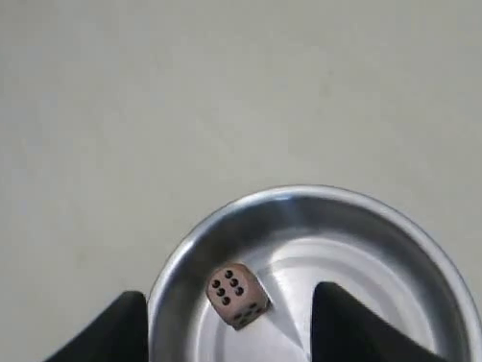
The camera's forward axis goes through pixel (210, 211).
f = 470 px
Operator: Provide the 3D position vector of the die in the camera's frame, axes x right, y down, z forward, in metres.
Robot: (0.016, 0.051, 0.280)
